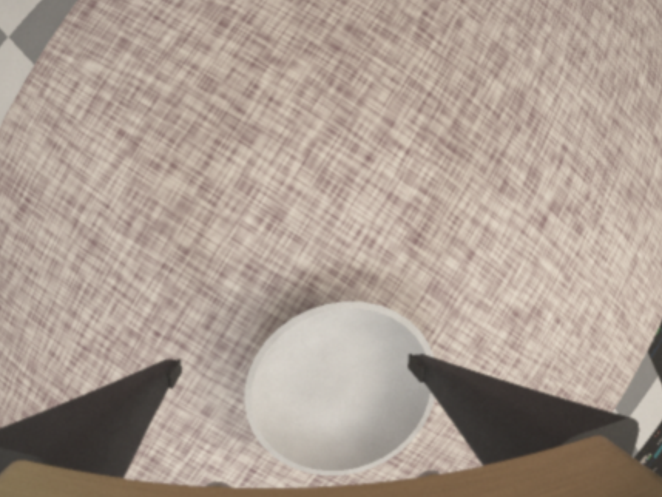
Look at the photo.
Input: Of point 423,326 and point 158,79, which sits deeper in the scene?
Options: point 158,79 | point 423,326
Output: point 423,326
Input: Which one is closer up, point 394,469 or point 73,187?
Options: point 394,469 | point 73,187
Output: point 73,187
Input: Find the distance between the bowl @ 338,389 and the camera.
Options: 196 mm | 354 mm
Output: 196 mm
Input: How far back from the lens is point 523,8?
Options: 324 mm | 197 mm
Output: 197 mm
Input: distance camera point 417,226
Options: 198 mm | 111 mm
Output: 198 mm
